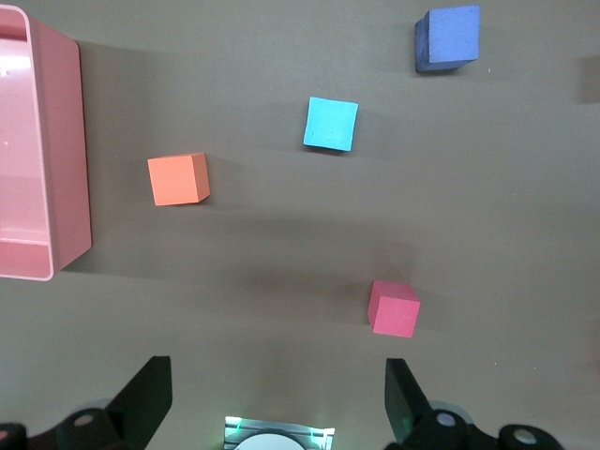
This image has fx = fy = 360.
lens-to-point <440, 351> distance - 60.0 cm.
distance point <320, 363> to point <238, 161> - 35.6 cm.
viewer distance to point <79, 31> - 48.9 cm.
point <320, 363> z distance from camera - 61.1 cm.
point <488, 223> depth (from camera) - 54.3 cm.
